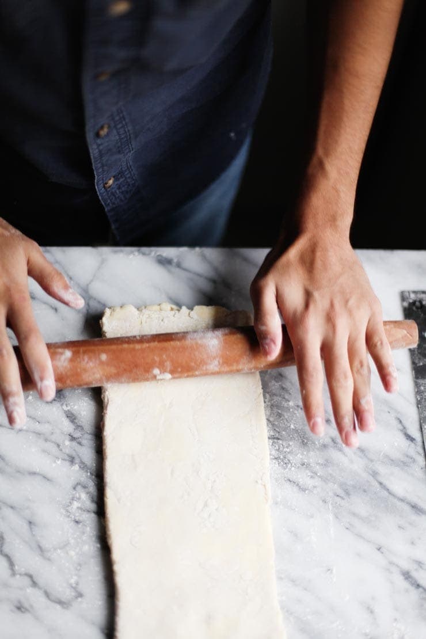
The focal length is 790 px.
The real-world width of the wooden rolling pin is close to 3.6 centimeters.
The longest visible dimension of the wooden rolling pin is 34.0 centimeters.
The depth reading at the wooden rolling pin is 67.7 centimeters.
